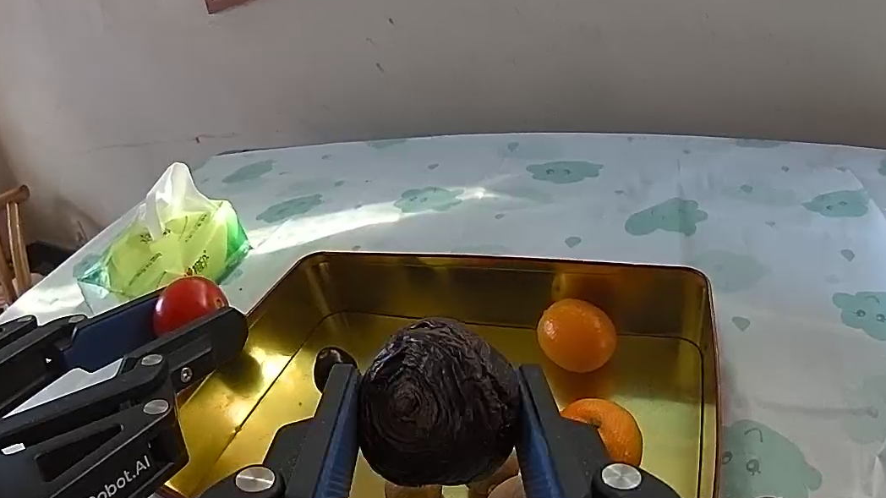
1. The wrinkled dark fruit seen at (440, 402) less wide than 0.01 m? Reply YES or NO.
NO
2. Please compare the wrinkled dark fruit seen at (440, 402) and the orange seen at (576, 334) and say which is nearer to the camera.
The wrinkled dark fruit
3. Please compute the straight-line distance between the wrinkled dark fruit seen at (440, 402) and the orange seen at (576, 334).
15.7 cm
